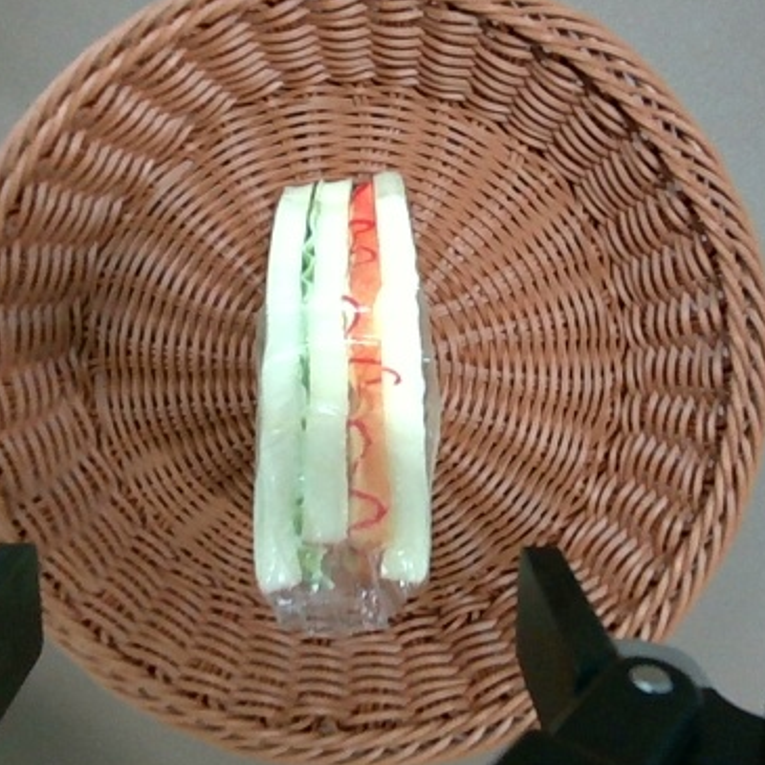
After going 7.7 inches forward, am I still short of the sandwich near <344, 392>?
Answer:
Nope
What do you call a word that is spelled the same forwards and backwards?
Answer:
It is called a palindrome.
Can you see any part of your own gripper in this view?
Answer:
Yes, at the bottom edges.
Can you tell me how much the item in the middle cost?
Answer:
I can't tell what it cost from this photo.
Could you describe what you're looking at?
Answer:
I see a sandwich in clear plastic wrap lying in a round brown woven basket on a grey surface.
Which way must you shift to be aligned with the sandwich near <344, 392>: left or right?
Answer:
Right
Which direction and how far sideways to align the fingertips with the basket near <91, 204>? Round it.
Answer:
Left by 3 inches
